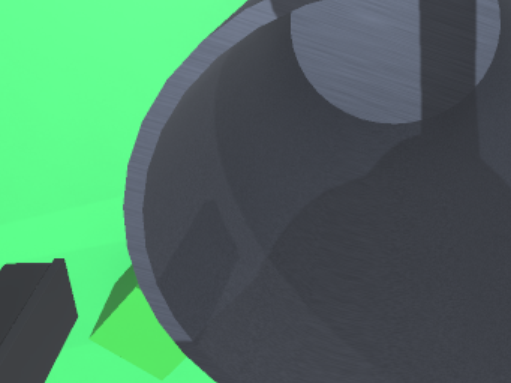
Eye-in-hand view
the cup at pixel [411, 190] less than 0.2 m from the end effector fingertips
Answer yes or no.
yes
